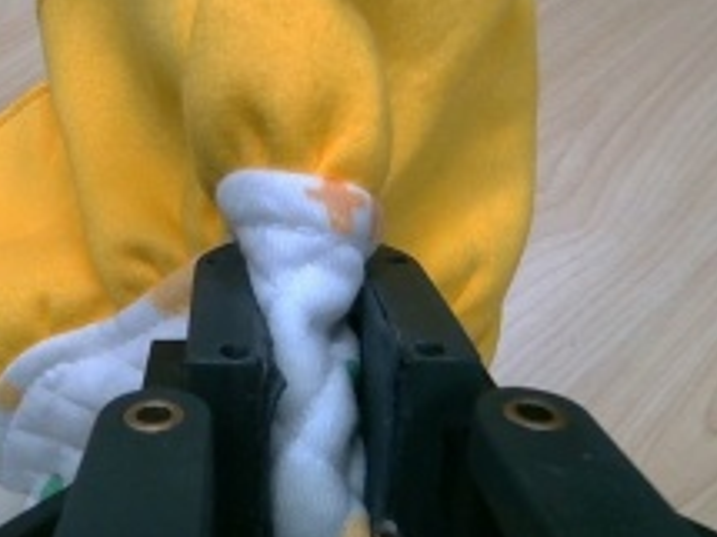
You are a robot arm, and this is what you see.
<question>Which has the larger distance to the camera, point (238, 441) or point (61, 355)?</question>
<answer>Point (61, 355).</answer>
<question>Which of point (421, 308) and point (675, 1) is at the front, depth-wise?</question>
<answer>Point (421, 308).</answer>
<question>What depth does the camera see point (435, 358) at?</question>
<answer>Around 8.0 cm.</answer>
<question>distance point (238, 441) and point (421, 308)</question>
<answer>Around 2.7 cm.</answer>
